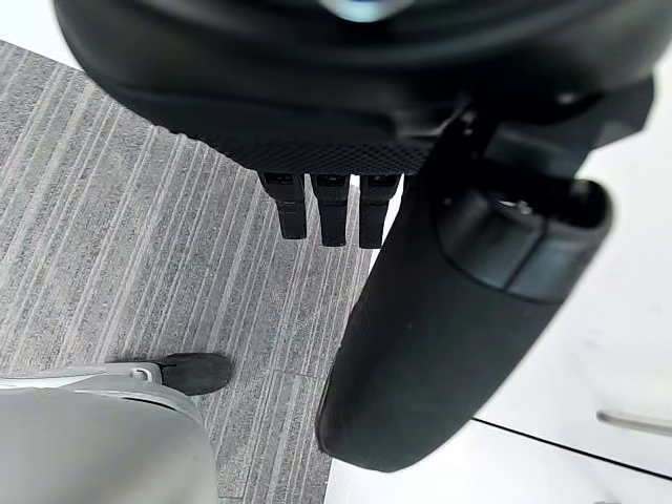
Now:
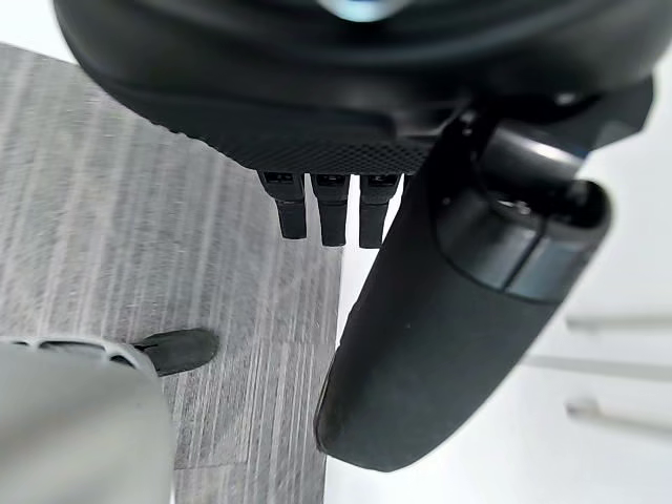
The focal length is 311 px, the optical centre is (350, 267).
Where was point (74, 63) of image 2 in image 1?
hidden
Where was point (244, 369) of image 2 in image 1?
[253, 398]
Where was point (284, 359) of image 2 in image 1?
[294, 393]
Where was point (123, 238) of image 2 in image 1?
[159, 257]
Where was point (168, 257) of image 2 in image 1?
[198, 279]
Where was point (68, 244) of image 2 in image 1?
[108, 257]
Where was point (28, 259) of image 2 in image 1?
[68, 268]
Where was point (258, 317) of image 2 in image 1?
[275, 347]
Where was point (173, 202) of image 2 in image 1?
[211, 227]
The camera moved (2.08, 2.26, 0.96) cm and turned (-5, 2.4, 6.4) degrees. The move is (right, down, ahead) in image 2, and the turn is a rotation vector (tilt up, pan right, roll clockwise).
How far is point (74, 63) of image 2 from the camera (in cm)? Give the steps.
Same point in image 1: hidden, so can't triangulate
Estimated depth ≈ 52.7 cm
